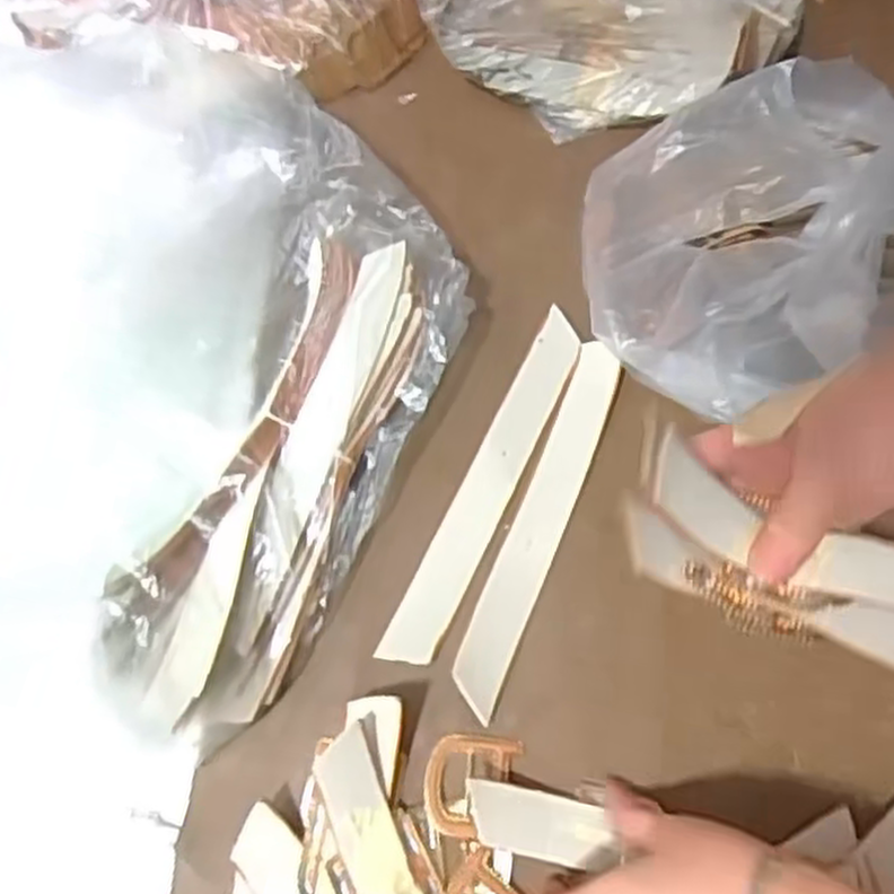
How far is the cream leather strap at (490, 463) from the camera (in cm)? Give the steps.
Edges: (571, 325), (399, 663)
True size ≈ 22.7 cm
Apparent size = √((571 − 399)² + (663 − 325)²) = 379 px
Focal length ≈ 870 px
Distance = focal length × true size / apparent size = 870 × 22.7 / 379 = 52.1 cm
